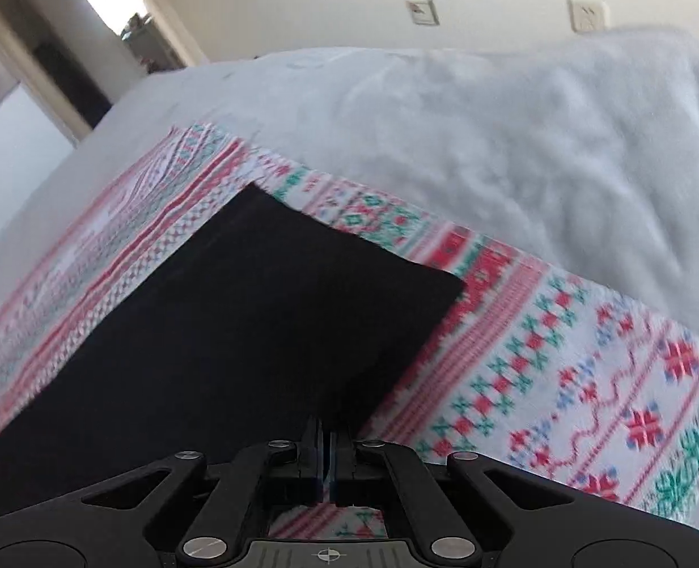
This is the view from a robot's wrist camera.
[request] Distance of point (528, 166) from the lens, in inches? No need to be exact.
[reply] About 8 inches.
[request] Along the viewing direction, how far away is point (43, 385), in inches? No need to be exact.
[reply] About 12 inches.
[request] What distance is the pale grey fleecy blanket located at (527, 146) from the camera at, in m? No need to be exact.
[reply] About 0.21 meters.
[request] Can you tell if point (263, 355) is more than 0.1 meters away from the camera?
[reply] Yes.
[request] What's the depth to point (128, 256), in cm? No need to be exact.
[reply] About 37 centimeters.
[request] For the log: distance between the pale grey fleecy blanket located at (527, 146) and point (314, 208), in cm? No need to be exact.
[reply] About 14 centimeters.
